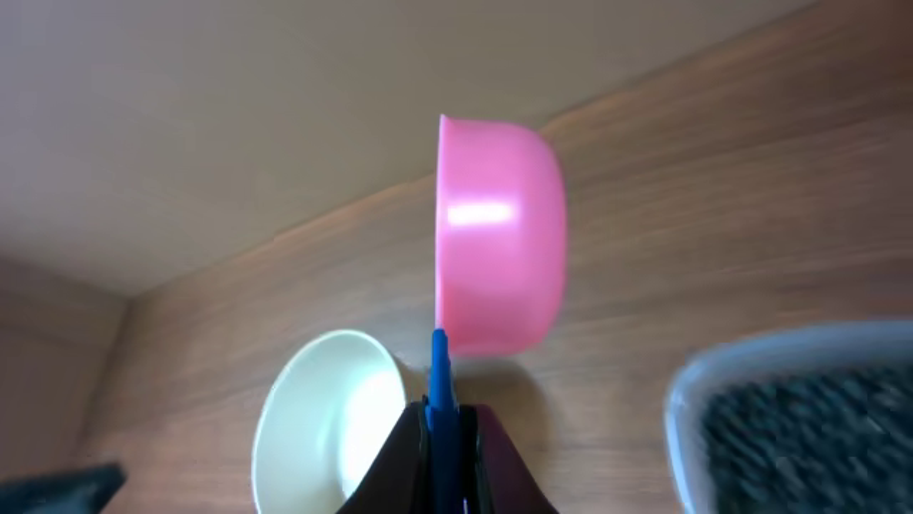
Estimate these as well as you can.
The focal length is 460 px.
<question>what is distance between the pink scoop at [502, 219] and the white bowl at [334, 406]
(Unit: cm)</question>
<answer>I'd say 38.2 centimetres.</answer>
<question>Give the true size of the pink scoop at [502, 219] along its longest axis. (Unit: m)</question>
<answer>It measures roughly 0.060 metres.</answer>
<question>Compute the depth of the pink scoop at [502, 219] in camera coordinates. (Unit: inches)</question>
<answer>4.2 inches from the camera.</answer>
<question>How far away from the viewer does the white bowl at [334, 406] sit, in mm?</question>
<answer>437 millimetres, roughly.</answer>
